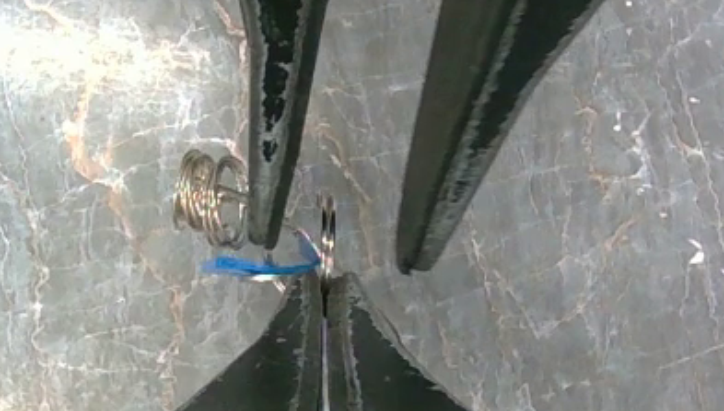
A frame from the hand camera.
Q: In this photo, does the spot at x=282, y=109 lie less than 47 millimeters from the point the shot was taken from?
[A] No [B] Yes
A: A
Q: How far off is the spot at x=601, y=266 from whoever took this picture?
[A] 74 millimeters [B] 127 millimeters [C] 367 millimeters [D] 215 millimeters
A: C
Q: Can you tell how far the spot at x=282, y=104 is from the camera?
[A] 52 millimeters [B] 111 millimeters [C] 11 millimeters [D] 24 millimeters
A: B
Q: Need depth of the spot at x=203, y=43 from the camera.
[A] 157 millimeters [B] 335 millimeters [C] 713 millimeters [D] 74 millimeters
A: B
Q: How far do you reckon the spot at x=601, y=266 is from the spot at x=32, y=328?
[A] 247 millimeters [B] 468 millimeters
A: A
